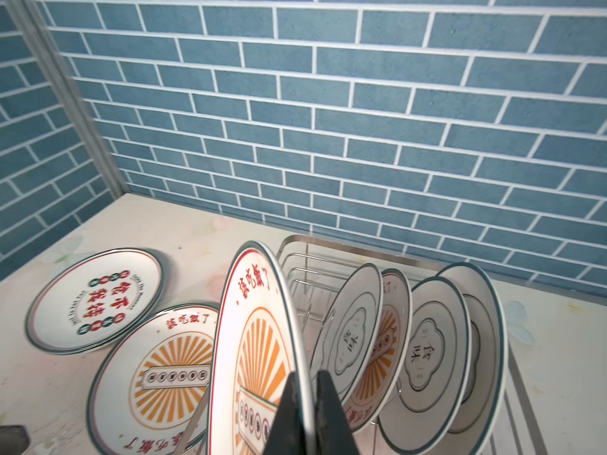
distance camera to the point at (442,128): 0.410 m.
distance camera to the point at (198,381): 0.365 m.
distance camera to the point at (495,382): 0.196 m.
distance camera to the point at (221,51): 0.451 m.
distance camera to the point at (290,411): 0.071 m.
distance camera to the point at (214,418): 0.185 m.
